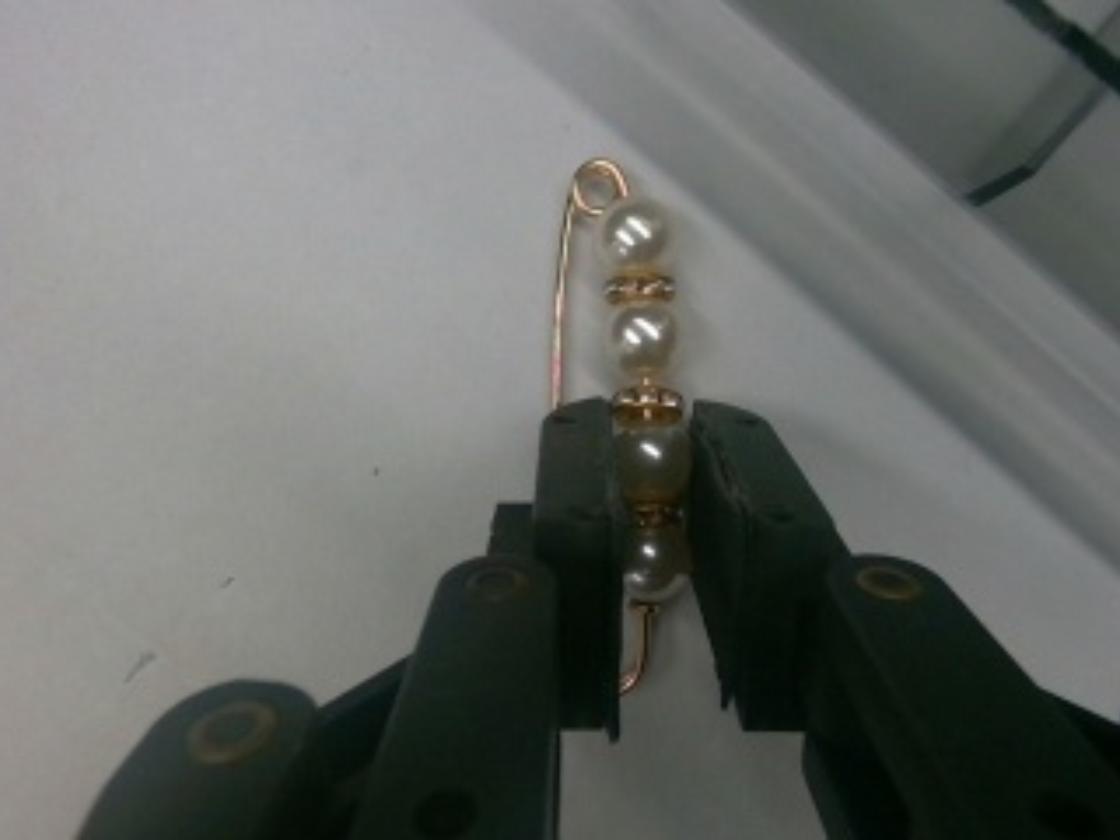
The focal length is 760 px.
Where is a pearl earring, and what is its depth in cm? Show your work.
Location: (631, 232)
Edge pixels: (597, 158), (641, 678)
Apparent size = √((641 - 597)² + (678 - 158)²) = 522 px
Physical size ≈ 7.6 cm
Depth = focal length · physical size / apparent size = 760 · 7.6 / 522 = 11.1 cm
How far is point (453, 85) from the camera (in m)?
0.111
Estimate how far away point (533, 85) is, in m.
0.111
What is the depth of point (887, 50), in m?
0.107
